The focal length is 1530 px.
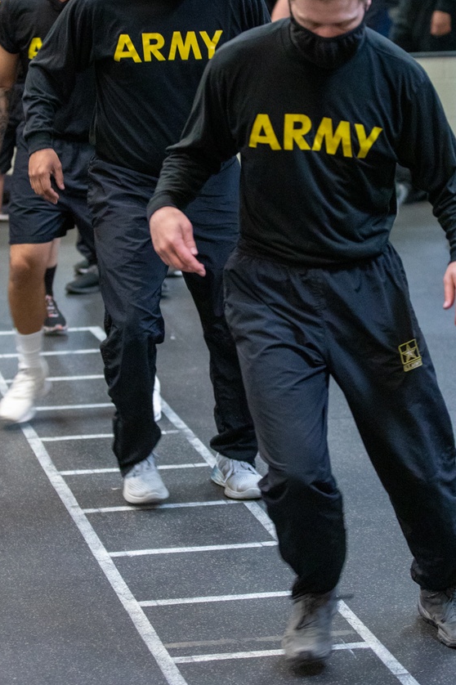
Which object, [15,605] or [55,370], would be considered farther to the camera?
[55,370]

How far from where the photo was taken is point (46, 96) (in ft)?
15.8

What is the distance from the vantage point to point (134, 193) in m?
4.82

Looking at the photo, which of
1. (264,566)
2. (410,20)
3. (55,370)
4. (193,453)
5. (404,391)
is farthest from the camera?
(410,20)

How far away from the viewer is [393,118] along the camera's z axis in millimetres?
3551

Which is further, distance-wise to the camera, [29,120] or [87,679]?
[29,120]

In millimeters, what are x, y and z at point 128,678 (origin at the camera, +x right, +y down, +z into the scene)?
(-237, 803, 3712)

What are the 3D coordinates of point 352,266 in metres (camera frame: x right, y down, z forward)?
(0.29, -0.18, 3.61)

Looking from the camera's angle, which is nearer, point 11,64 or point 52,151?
point 52,151

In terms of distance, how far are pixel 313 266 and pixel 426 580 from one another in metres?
0.87

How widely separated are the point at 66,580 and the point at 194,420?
5.27ft

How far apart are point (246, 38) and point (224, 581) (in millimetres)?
1558

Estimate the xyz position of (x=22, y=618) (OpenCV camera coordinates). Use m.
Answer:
(-0.54, 0.73, 4.09)

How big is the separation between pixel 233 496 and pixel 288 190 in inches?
65.9

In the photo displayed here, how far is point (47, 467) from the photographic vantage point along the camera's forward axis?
533cm

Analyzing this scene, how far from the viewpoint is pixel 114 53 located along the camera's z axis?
4725 millimetres

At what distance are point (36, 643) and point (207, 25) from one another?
6.48 feet

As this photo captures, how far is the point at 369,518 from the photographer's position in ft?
15.6

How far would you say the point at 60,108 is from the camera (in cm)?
527

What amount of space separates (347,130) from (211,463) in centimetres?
210

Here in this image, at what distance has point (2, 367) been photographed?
6609 millimetres

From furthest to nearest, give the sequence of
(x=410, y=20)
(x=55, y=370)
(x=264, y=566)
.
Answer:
(x=410, y=20) → (x=55, y=370) → (x=264, y=566)

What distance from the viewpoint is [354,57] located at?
3500mm
